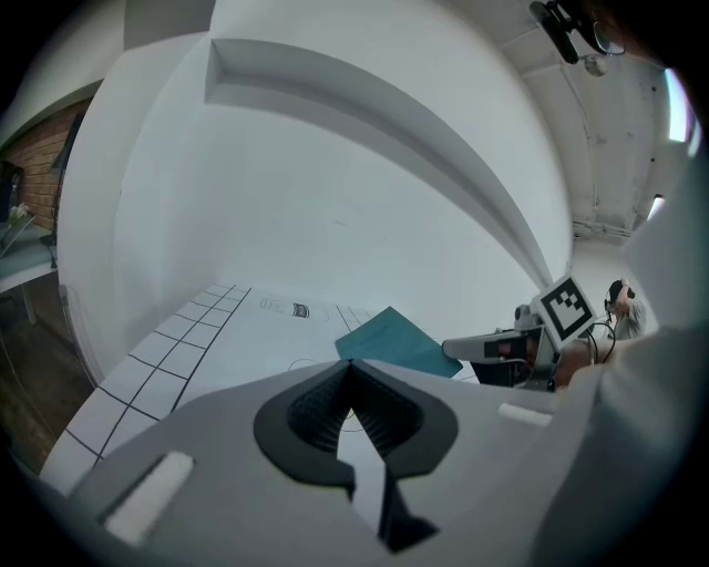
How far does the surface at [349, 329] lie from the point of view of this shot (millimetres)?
454 mm
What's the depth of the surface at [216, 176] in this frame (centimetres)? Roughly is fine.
37 cm
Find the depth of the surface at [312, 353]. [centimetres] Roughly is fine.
31 cm
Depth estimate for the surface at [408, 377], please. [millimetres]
77 mm
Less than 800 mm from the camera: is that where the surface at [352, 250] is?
Yes
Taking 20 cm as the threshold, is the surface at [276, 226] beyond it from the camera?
Yes
